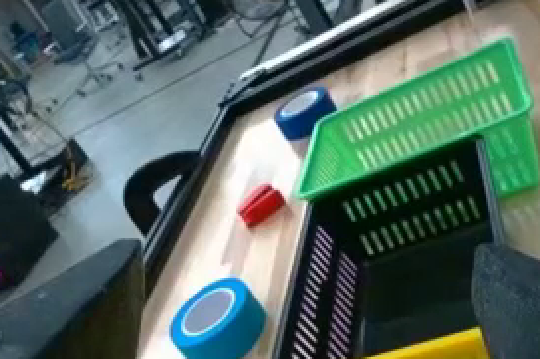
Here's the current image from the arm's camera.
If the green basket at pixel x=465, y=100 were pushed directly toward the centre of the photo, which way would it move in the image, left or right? left
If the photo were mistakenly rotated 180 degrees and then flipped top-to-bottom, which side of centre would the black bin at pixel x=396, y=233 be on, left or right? left
